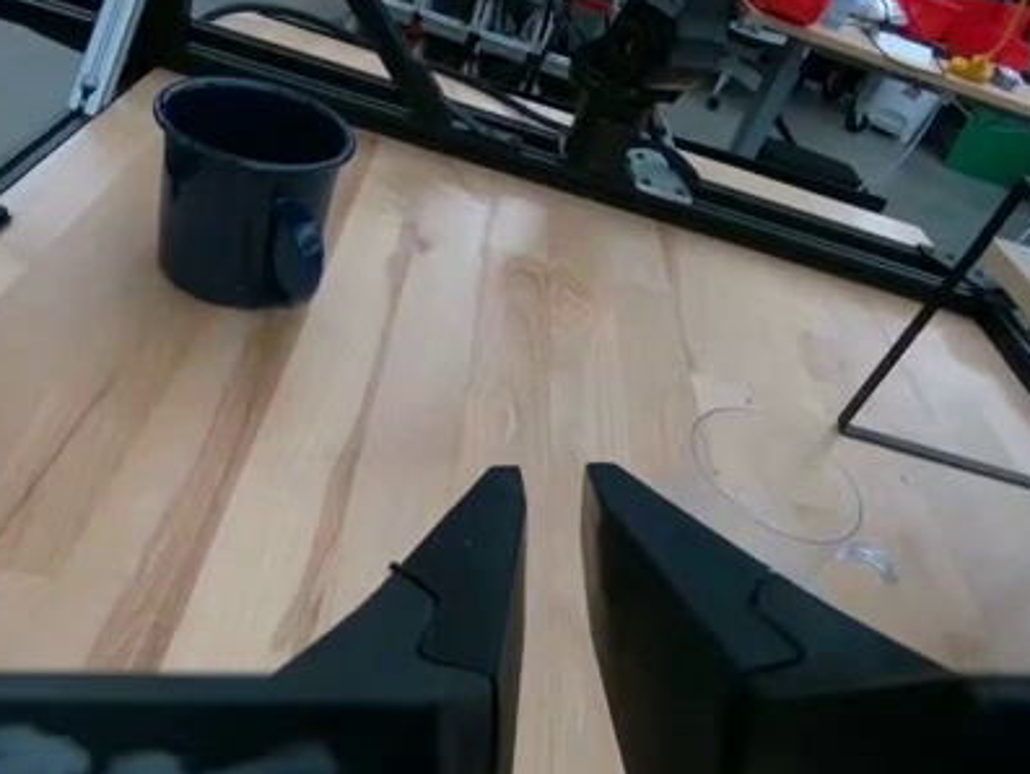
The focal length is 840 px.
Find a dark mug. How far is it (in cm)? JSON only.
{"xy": [242, 177], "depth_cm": 39.3}
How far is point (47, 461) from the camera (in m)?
0.335
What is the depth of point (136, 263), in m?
0.450
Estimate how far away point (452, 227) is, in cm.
58.5
